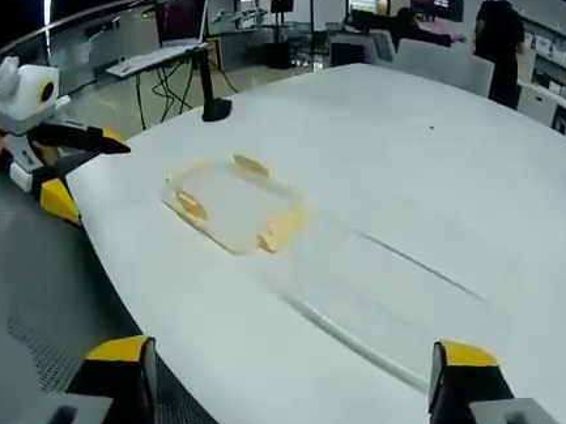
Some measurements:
Find the depth of the spot at (173,385). No need to be exact.
Answer: approx. 171 mm
what depth is the stand at (216,110) at
No need to be exact.
Answer: approx. 545 mm
If you measured straight from the spot at (344,12) to the stand at (216,110) with a ruler, what would you get? No need to be exact.
Answer: approx. 3813 mm
is the spot at (113,179) behind the spot at (330,367) depth-wise
Answer yes or no.
Answer: yes
dist the spot at (527,227) to the spot at (330,367)? No need to be exact.
Answer: approx. 315 mm
For this image, determine the depth of the spot at (527,227). No need to be exact.
Answer: approx. 259 mm
